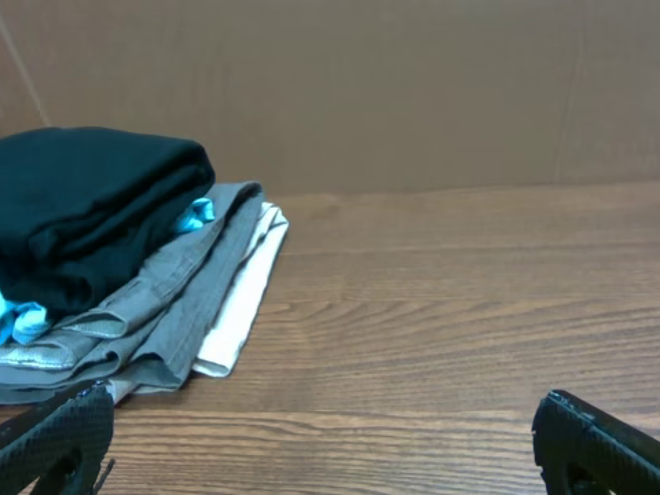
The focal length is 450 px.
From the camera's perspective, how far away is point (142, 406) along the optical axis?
12.42 inches

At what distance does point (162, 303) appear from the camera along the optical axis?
32.4 centimetres

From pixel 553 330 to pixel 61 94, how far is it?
0.63 metres

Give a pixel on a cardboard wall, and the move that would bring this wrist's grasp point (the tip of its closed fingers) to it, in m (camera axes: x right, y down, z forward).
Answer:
[437, 83], offset (0.131, -0.231, 0.440)

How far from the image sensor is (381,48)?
0.52 metres

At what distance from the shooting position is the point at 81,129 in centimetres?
41.8

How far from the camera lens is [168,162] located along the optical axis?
0.37m

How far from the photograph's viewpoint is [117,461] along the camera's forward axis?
0.28 m

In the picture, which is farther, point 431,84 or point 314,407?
point 431,84

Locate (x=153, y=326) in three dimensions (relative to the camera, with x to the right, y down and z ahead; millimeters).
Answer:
(-125, 56, 313)

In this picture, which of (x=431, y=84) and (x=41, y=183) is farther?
(x=431, y=84)

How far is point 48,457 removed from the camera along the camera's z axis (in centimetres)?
7.4

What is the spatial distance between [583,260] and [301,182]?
1.169ft

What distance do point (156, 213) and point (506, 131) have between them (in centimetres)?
43.1

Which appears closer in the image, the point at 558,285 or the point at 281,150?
the point at 558,285

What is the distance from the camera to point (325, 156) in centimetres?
59.5

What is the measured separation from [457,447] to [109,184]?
0.994 feet

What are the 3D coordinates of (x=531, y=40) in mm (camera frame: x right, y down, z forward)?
(228, -235, 504)
